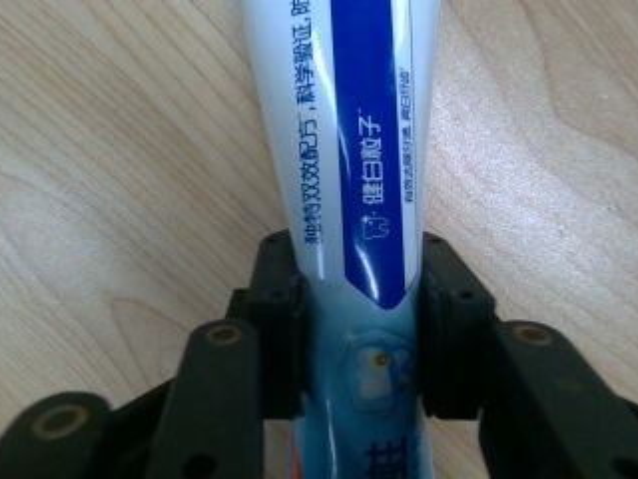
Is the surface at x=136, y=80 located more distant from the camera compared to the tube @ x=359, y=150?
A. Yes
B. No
A.
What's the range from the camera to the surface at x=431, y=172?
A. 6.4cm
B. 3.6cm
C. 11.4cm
C.
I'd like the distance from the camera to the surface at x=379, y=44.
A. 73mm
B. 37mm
A.
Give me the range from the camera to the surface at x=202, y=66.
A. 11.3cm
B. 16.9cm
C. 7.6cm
A.
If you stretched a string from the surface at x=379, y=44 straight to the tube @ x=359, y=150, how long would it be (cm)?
1.8cm
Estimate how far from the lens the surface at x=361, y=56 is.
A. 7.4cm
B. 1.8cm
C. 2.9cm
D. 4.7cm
A.
